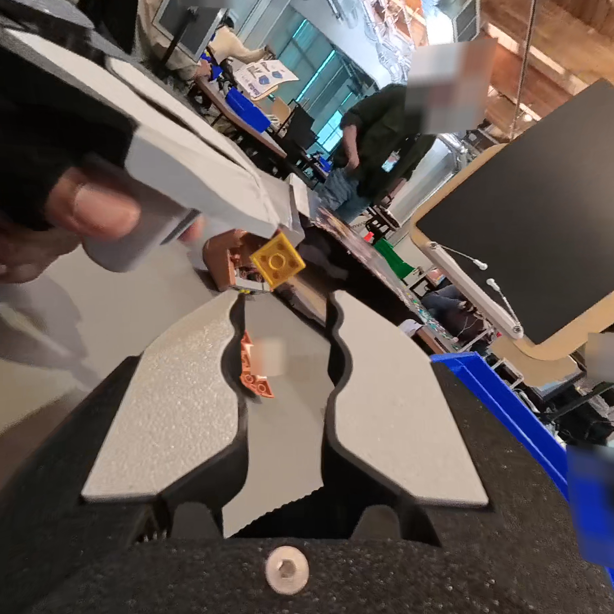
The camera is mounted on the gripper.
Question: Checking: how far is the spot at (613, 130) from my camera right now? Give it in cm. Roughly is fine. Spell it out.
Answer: Sixty-six centimetres

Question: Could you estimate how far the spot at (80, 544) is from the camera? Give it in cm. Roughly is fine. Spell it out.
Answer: Five centimetres

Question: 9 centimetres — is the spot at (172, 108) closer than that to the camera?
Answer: No

